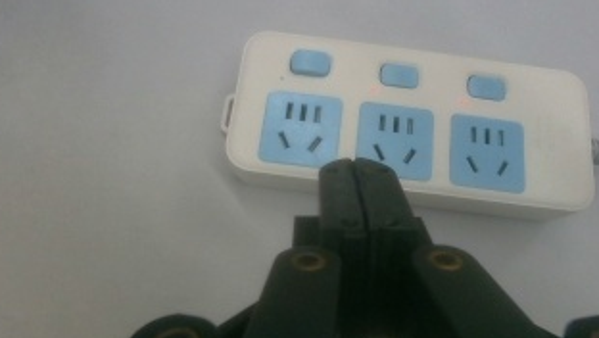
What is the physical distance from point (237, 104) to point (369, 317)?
13.1 centimetres

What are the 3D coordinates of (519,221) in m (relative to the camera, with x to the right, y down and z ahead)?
(0.111, 0.027, 0.207)

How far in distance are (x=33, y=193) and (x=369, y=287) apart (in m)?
0.189

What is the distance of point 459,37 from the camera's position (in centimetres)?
23.6

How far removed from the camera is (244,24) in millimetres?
234

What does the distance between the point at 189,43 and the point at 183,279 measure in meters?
0.125

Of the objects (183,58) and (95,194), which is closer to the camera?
(95,194)

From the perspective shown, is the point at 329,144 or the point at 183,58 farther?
the point at 183,58

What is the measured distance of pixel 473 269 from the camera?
0.229 feet

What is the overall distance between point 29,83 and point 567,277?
0.953 feet

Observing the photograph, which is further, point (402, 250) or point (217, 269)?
point (217, 269)

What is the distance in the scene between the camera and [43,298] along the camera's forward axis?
192 millimetres

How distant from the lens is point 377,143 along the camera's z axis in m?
0.186

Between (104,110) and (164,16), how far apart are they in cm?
6.2

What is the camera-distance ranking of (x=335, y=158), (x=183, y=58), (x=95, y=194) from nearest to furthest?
(x=335, y=158), (x=95, y=194), (x=183, y=58)

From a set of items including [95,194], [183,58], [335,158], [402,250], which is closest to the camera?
[402,250]

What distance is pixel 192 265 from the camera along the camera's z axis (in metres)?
0.198

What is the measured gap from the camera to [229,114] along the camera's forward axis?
0.716 feet

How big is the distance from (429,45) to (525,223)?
11.0 cm

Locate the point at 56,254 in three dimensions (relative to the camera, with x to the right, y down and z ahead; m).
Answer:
(-0.113, 0.040, 0.198)

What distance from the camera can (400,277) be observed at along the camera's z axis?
0.080m

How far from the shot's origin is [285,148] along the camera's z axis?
184mm

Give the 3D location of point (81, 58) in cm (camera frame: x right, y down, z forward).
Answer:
(-11.6, -5.9, 22.6)
